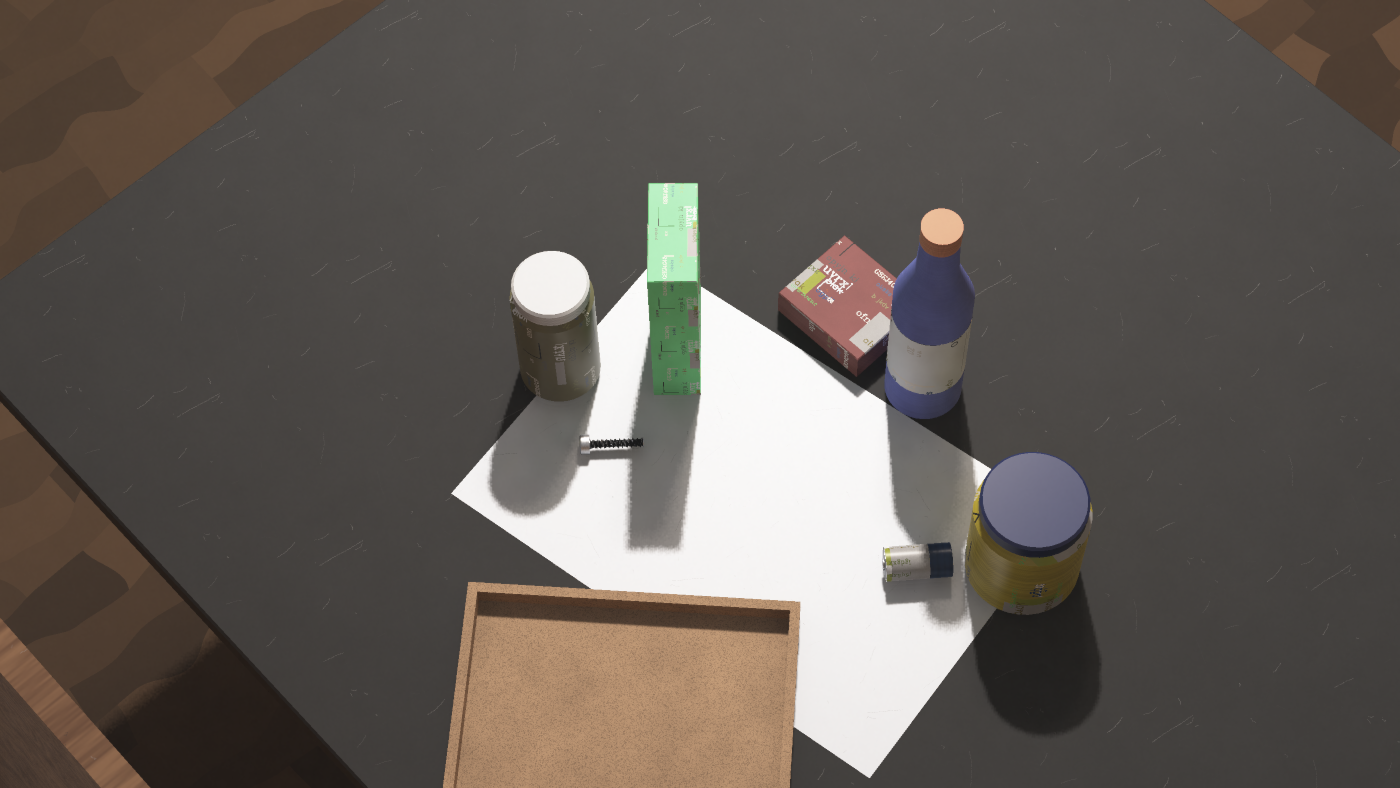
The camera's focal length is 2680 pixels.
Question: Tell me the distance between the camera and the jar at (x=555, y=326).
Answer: 1.98 m

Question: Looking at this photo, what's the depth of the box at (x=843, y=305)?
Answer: 2.08 m

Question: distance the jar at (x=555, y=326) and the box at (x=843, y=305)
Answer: 0.24 m

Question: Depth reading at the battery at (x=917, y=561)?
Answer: 1.98 m

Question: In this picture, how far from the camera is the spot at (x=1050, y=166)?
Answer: 2.18 m

